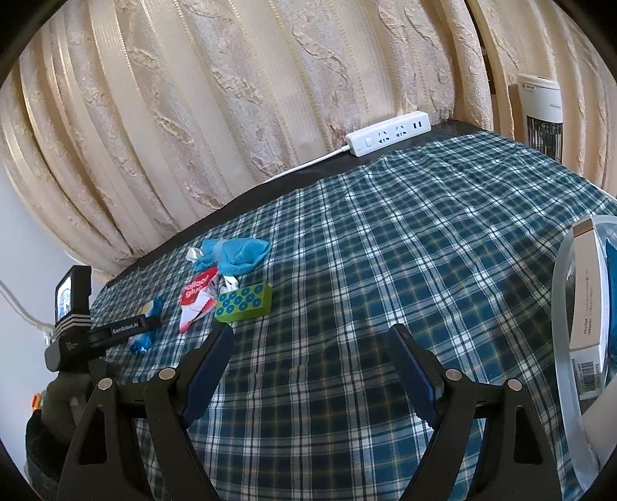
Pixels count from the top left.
- For a 0.07 meters opening, is the green dotted block narrow enough?
- Yes.
- distance the glue packet located at (200, 295) and the green dotted block located at (251, 301)
- 0.072 meters.
- Please tell me the depth of the glue packet located at (200, 295) as seen from the camera.
- 0.243 meters.
